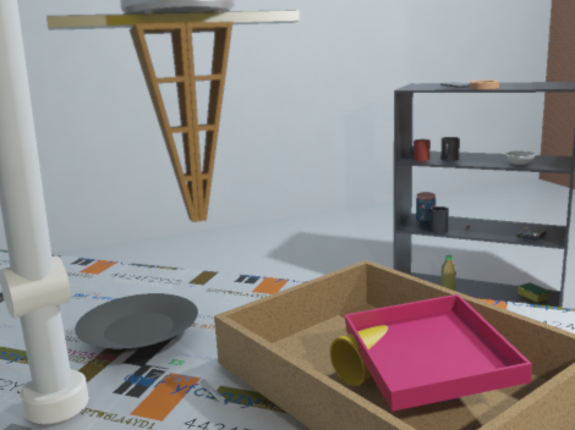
Query: Which has more distance from the camera: the plate at (136, 320) or the tray at (436, 352)?
Result: The plate.
Query: Which has more distance from the camera: the surface at (498, 286) or the surface at (301, 335)?
Result: The surface at (498, 286).
Query: Which has more distance from the camera: the surface at (74, 391) or the surface at (80, 276)?
Result: The surface at (80, 276).
Query: Which has more distance from the camera: the surface at (3, 160) or the surface at (135, 296)?
Result: The surface at (135, 296).
Query: Estimate how far from the lens the surface at (351, 419) is.
Result: 0.660 m.
Query: Roughly how far is the tray at (436, 352) from the plate at (136, 320) in the actual scene?
Result: 0.499 m.
